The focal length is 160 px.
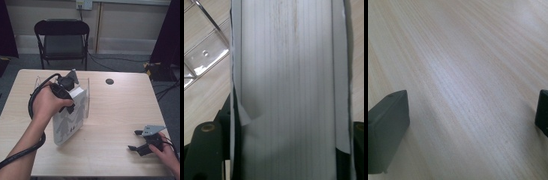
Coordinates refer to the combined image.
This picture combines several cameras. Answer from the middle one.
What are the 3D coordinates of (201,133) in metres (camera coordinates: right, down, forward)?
(-0.031, 0.019, 0.067)

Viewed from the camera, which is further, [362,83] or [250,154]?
[362,83]

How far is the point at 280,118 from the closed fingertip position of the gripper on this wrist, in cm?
4.4

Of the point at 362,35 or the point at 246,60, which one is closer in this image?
the point at 246,60

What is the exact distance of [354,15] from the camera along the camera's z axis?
0.31 m

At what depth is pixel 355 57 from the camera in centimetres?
31.5

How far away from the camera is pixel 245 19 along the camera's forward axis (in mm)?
69

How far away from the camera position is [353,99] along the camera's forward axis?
322 millimetres

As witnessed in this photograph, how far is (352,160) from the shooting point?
6.7 cm

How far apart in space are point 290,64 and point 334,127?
0.03 meters

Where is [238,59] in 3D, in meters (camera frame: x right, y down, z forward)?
(-0.015, -0.013, 0.069)

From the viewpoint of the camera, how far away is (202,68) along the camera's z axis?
0.912ft

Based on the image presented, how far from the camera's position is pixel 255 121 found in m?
0.07

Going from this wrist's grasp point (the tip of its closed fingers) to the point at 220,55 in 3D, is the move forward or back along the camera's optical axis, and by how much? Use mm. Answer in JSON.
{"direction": "forward", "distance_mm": 166}

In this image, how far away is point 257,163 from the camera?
6.9cm

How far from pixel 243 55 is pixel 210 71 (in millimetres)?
234

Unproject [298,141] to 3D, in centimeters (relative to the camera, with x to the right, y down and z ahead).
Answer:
(1.0, 2.2, 7.0)

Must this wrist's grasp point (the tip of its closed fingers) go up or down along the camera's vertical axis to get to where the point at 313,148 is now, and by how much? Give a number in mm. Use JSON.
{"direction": "down", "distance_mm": 17}

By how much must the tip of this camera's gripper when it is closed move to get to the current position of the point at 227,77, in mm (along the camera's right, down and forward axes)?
(-84, -30, 171)

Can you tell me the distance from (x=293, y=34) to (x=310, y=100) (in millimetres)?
29

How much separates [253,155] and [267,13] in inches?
2.41

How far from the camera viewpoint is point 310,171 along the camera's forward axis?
0.07 meters

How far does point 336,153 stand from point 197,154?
0.181ft
